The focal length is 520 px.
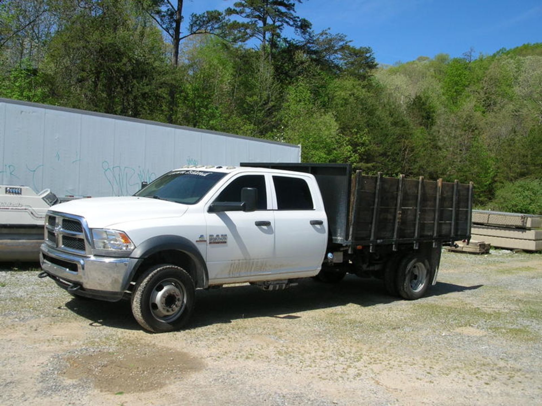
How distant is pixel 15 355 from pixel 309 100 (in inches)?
1367

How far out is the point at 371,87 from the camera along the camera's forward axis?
50125mm

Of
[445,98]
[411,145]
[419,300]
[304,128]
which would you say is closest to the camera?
[419,300]

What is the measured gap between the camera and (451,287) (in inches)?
428

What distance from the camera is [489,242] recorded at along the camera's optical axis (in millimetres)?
18562

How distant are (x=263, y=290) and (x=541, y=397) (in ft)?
15.8

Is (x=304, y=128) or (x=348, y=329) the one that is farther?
(x=304, y=128)

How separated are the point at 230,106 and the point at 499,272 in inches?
1013

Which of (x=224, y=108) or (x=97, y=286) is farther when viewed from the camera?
(x=224, y=108)

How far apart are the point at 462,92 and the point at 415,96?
15223 mm

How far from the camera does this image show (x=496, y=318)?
797 cm

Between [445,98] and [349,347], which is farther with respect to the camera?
[445,98]

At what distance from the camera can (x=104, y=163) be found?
1189 cm

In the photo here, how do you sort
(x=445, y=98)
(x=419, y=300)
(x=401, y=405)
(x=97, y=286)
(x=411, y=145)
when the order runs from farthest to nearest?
(x=445, y=98) → (x=411, y=145) → (x=419, y=300) → (x=97, y=286) → (x=401, y=405)

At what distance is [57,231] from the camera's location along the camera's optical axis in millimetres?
6234

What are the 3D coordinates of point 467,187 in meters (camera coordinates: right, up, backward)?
(3.84, 0.31, -10.18)

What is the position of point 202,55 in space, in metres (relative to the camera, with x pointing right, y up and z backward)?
(-5.63, 12.11, -42.84)

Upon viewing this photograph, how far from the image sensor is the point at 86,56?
2466cm

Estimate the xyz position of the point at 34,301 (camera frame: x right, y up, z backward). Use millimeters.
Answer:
(-3264, -1355, -7176)

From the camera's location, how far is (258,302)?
824cm

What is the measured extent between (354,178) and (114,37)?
20130 millimetres

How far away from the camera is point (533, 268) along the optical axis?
14.4 metres

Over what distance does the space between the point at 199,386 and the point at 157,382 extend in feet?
1.25
